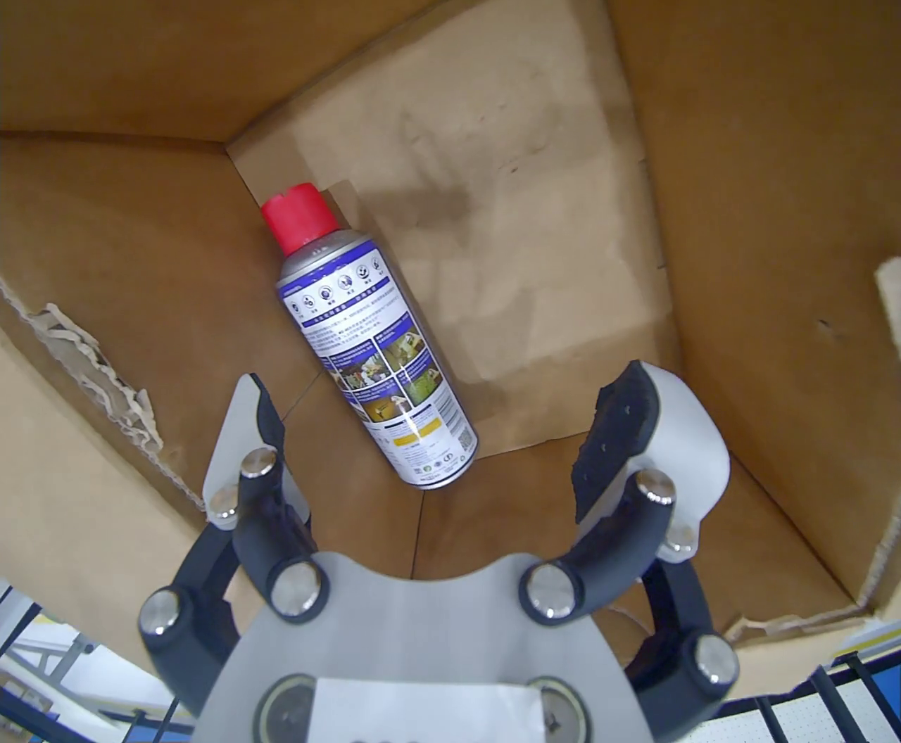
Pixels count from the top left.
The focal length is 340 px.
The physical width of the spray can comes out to 0.062 m.
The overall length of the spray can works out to 0.195 m.
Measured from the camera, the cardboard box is 0.131 m away.
